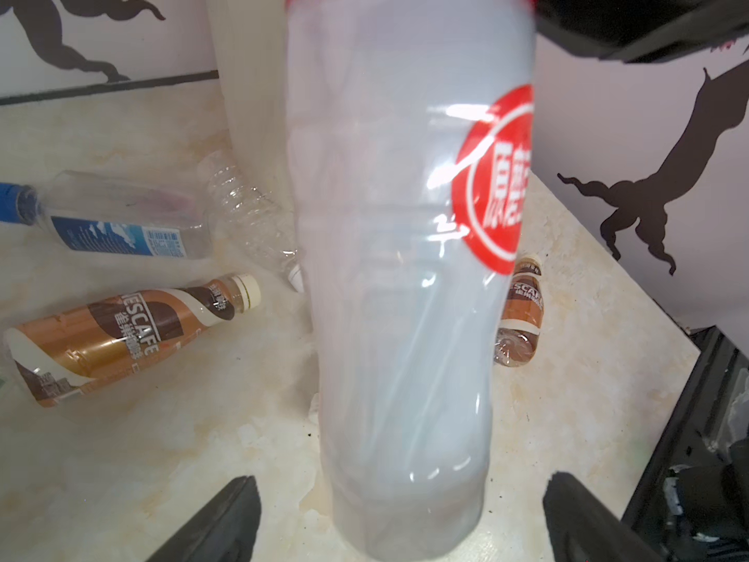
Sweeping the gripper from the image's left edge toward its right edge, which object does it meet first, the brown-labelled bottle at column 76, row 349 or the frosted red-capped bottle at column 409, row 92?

the brown-labelled bottle

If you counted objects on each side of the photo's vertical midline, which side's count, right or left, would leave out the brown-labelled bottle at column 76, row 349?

right

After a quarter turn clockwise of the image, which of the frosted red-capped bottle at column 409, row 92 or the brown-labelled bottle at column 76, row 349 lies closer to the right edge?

the frosted red-capped bottle

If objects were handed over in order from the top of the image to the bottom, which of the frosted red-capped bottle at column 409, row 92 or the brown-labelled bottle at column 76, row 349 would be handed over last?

the brown-labelled bottle

